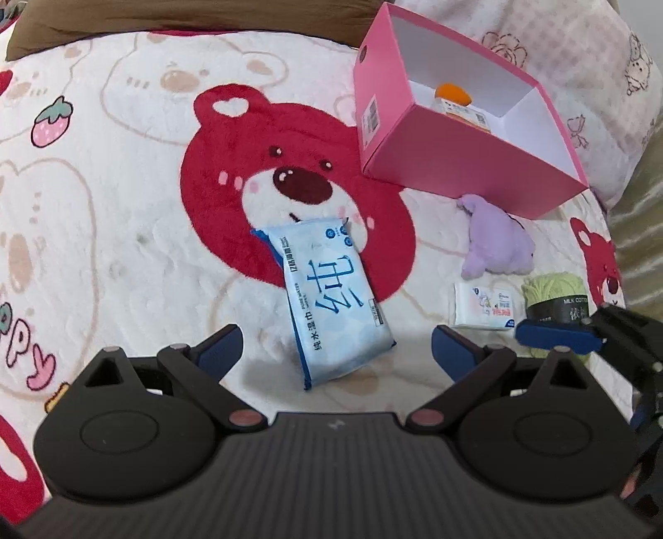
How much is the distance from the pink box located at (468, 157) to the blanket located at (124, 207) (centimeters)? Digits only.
31.1
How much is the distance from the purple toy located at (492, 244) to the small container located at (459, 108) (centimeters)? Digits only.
19.7
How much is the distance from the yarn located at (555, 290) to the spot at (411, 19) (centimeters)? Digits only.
36.2
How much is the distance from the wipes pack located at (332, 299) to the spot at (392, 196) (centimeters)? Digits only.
14.0
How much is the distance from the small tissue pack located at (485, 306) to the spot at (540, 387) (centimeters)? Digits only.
23.2
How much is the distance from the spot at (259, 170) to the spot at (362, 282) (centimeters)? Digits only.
13.5
